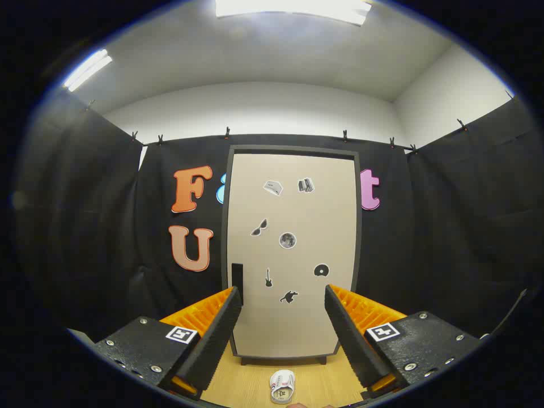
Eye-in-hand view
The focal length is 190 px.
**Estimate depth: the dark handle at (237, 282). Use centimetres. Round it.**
43

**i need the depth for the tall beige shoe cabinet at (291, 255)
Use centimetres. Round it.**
45

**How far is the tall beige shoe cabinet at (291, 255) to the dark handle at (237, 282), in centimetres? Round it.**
16

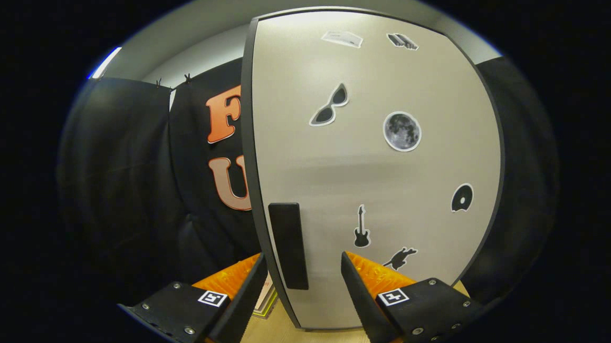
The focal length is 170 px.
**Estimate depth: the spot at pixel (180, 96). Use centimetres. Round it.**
76

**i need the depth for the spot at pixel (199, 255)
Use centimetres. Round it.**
74

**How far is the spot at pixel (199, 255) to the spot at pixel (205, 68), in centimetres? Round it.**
129

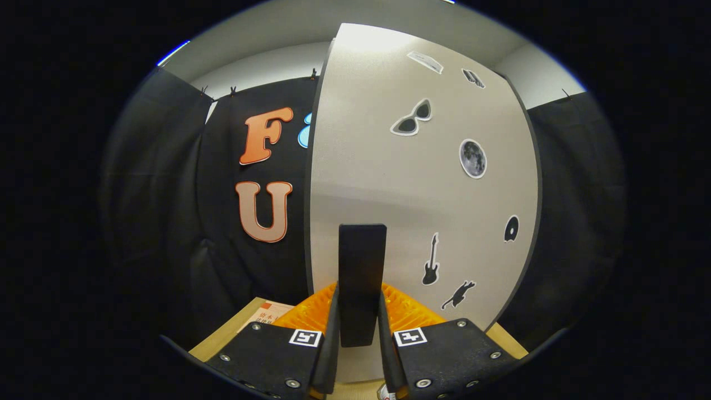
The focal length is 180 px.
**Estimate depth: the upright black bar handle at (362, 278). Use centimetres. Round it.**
13

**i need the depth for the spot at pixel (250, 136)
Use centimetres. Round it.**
71

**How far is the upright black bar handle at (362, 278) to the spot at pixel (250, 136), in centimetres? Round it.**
87

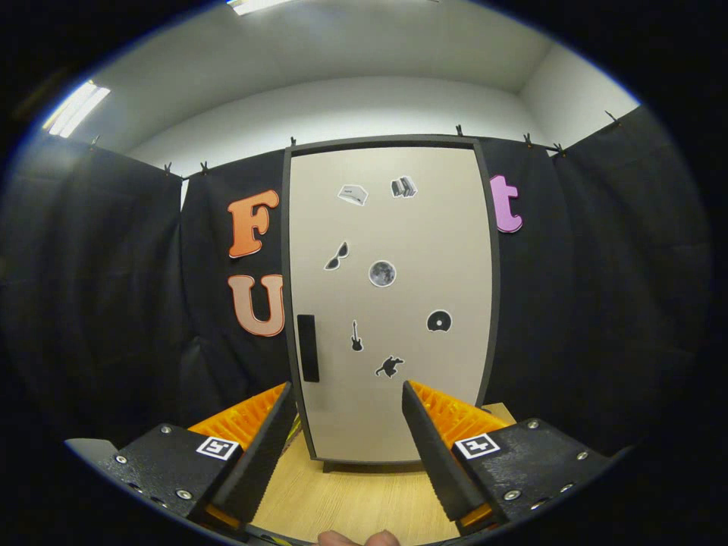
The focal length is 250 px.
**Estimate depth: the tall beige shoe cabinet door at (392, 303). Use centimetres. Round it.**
36

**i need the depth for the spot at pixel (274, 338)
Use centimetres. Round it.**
94

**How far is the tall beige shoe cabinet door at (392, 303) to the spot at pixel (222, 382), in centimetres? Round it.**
106

